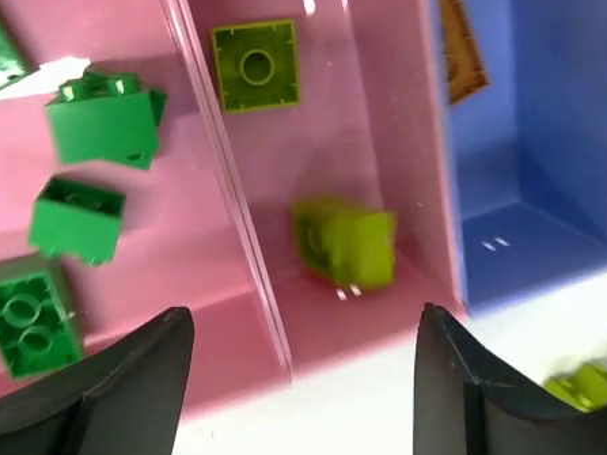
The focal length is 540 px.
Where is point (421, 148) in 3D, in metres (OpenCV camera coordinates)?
(0.044, -0.029, 0.201)

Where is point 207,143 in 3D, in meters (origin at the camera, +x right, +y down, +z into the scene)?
(-0.042, -0.036, 0.235)

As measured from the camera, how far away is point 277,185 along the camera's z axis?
0.249 metres

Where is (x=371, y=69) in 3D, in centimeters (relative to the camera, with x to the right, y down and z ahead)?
(2.8, -6.5, 22.7)

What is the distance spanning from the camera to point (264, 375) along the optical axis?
204mm

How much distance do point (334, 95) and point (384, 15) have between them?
50mm

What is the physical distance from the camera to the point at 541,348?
12.95 inches

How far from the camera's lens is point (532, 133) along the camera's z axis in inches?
10.08

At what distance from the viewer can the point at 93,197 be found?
0.221m

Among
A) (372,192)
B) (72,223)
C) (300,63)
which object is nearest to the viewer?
(72,223)

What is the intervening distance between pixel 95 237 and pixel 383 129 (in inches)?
4.98

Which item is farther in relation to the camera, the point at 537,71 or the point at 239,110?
the point at 537,71

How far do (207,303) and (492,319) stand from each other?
0.168m

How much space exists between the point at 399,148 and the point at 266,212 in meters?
0.069

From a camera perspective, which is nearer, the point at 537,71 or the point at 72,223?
the point at 72,223

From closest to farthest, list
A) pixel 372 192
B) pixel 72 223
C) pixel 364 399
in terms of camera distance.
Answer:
pixel 72 223, pixel 372 192, pixel 364 399

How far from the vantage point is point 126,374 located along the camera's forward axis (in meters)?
0.094

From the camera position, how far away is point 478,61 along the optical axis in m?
0.240

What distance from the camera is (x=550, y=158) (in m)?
0.249

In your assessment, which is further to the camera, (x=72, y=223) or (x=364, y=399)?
(x=364, y=399)

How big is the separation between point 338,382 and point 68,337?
0.487 feet

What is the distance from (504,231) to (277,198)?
112mm

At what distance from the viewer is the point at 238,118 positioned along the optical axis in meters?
0.234
